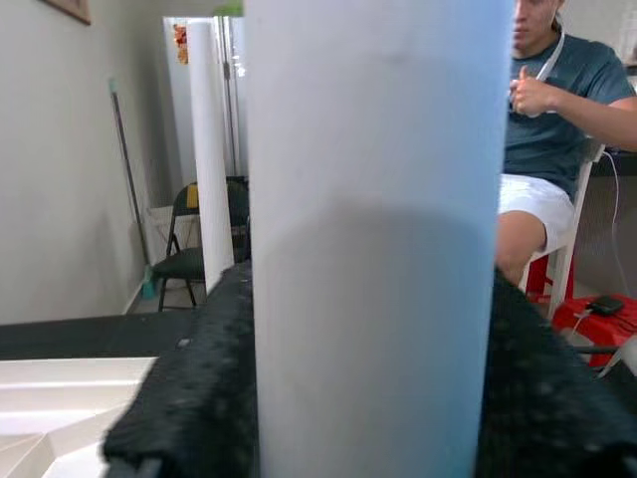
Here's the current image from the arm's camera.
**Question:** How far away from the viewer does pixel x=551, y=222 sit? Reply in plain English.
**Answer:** 36.0 inches.

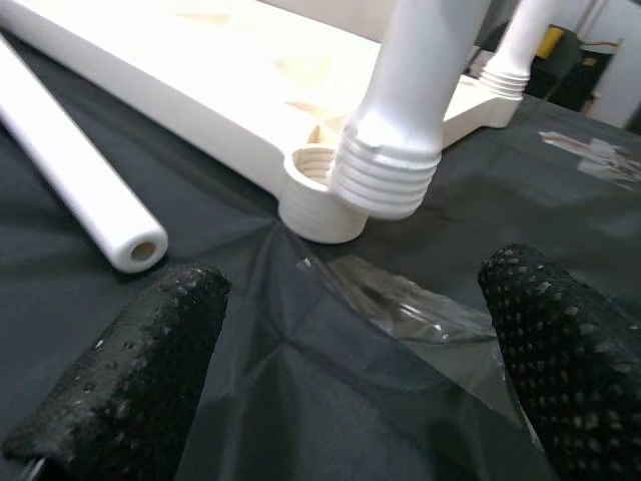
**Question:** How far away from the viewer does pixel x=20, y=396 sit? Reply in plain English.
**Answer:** 5.1 inches.

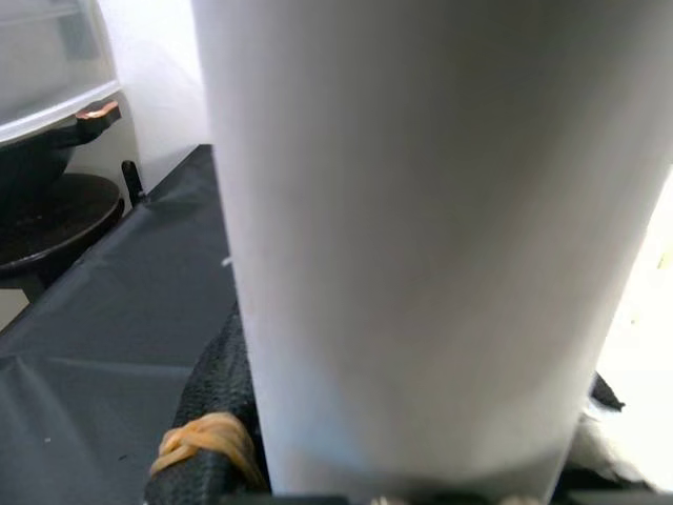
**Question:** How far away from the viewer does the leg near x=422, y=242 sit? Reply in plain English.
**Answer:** 1.8 inches.

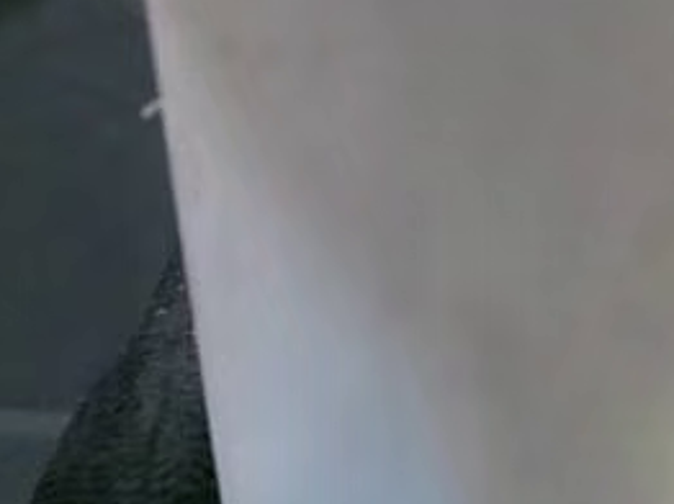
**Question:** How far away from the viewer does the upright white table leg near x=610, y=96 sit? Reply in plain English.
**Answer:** 1.8 inches.

